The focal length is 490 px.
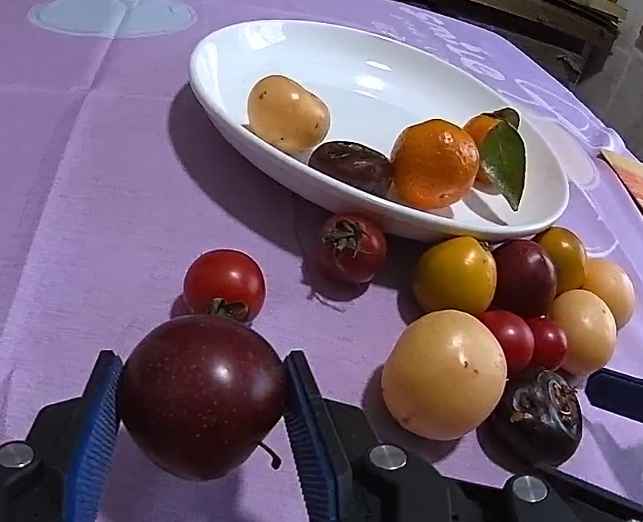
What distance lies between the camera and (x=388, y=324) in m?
0.212

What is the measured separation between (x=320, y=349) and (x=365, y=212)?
0.061m

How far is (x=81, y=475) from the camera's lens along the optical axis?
0.228 ft

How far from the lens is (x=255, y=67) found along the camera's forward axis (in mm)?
324

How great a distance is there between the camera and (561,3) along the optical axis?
1334mm

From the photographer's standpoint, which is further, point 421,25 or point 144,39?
point 421,25

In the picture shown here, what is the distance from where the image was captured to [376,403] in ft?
0.593

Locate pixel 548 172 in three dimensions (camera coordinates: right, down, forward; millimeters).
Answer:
(159, -57, 307)

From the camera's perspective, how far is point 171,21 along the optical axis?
0.405 metres

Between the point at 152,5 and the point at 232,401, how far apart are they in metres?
0.465

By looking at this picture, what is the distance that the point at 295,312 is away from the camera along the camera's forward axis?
0.657 ft

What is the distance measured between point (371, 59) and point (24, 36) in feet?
0.968

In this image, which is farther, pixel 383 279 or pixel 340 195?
pixel 383 279

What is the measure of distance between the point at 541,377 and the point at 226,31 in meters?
0.286

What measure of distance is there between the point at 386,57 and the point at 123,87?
0.218 m

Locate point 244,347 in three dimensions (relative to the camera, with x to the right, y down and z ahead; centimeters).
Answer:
(-1.7, 1.9, 10.6)

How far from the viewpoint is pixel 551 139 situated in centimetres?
45.3

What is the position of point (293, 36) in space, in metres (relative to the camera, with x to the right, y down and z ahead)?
(-0.016, -0.176, 0.357)

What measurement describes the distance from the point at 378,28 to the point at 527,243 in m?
0.424

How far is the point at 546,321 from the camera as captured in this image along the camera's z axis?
0.208 m

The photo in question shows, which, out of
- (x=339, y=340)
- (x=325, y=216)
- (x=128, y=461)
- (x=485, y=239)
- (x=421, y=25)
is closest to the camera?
(x=128, y=461)

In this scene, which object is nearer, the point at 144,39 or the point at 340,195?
the point at 340,195

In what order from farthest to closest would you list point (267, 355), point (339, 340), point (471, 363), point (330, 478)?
point (339, 340) → point (471, 363) → point (267, 355) → point (330, 478)
